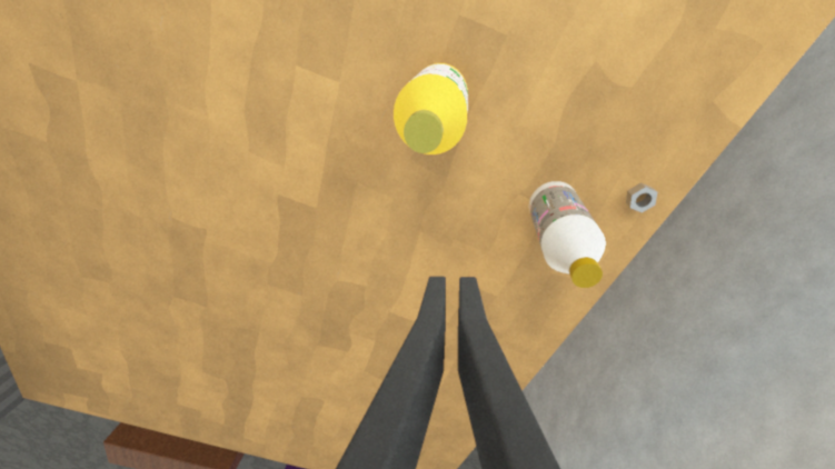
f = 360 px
The side of the gripper that the spot at <575, 50> is on is the right.
From the fingertips, the distance to the bottle @ <567, 233> comes to 29.9 centimetres.
The bottle @ <435, 101> has a depth from the camera of 29.2 centimetres.
Measured against the claw, the spot at <658, 68> lies right.
The gripper's remaining advance to be level with the spot at <658, 68> is 38.2 centimetres.
Measured along the approach axis, the fingertips are short of the spot at <575, 50> by 38.4 centimetres.
Distance from the claw tips to the spot at <307, 101> is estimated at 43.7 centimetres.
